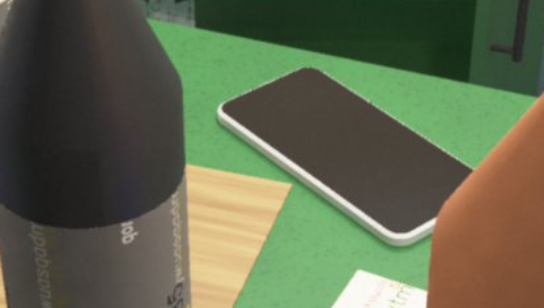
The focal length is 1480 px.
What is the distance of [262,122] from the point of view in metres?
0.852

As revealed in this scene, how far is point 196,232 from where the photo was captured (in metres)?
0.780

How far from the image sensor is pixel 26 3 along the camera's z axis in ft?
1.703

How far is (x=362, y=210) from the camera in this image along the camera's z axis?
786 mm

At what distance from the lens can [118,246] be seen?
0.554m

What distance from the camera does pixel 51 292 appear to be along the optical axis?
0.568 m

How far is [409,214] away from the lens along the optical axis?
783 mm

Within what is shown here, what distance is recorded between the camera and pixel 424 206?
31.05 inches

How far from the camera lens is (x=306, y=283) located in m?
0.751
